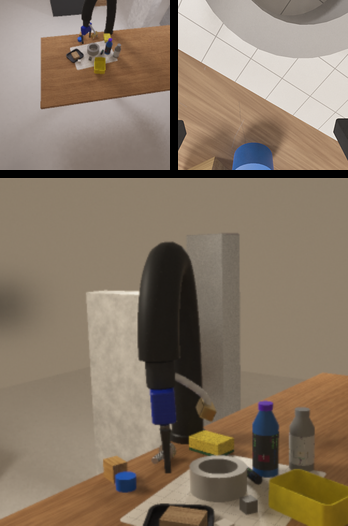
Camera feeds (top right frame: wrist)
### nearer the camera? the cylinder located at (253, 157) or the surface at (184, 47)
surface at (184, 47)

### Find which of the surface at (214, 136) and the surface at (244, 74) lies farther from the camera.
surface at (214, 136)

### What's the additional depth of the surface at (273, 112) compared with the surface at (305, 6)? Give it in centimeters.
3.9

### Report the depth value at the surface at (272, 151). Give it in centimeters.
19.3

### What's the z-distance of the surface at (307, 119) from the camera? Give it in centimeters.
17.6

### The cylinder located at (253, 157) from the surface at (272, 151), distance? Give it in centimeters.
3.1

